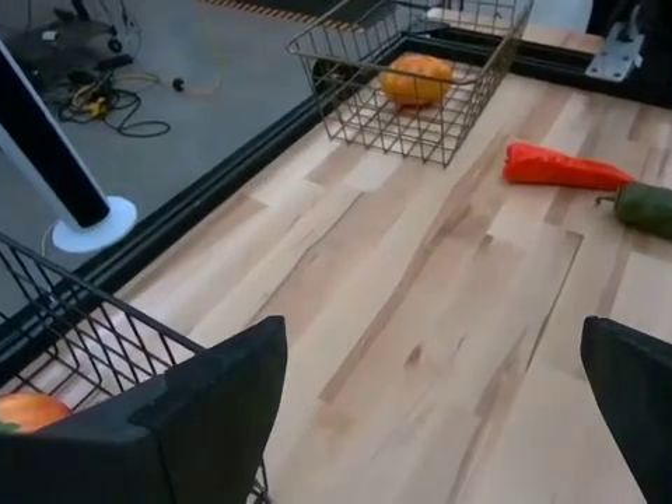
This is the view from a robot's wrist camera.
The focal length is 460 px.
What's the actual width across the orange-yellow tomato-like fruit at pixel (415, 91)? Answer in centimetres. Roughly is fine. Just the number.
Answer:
6
